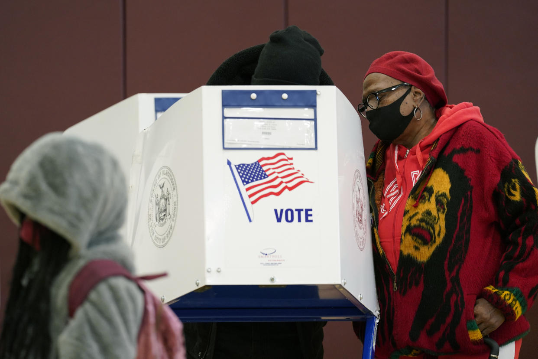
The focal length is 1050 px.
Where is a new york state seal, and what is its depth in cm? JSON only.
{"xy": [162, 207], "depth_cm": 253.5}
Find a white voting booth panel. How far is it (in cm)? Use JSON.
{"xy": [253, 194], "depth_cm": 238.8}
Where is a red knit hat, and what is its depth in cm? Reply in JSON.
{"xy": [411, 73], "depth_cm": 280.9}
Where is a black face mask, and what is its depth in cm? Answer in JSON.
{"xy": [389, 120], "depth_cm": 280.5}
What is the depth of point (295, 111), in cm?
245.5
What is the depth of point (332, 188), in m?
2.41
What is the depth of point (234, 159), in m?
2.41
